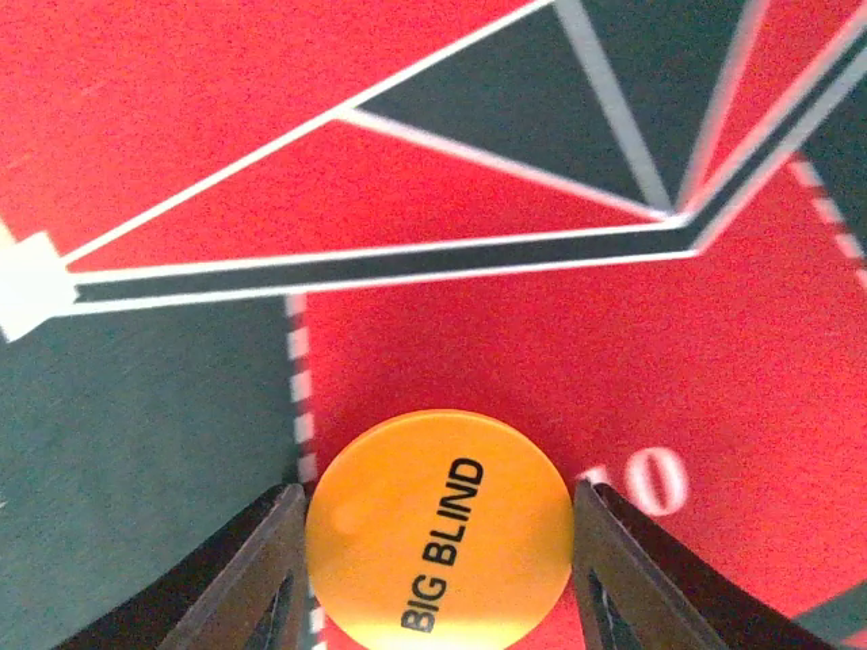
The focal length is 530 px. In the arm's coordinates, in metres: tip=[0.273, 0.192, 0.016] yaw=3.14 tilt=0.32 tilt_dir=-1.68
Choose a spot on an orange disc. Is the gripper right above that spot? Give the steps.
Orange disc: pixel (440, 513)
Going straight down, the gripper lands at: (439, 515)
Gap right in the image ≈ 0.000 m
Gap up in the image ≈ 0.002 m
Image right, in the arm's axes = (cos(yaw), sin(yaw)) = (cos(3.14), sin(3.14)) = (-1.000, 0.002)
Image up, in the arm's axes = (-sin(yaw), cos(yaw)) = (-0.002, -1.000)
Move = gap right * image right + gap up * image up = 0.000 * (-1.000, 0.002) + 0.002 * (-0.002, -1.000) = (0.000, -0.002) m
New position = tip + move = (0.273, 0.192) + (0.000, -0.002) = (0.273, 0.190) m
Distance to move = sqrt(0.000^2 + (-0.002)^2) = 0.002 m
Lined up (within 0.02 m)? 0.002 < 0.02, so yes
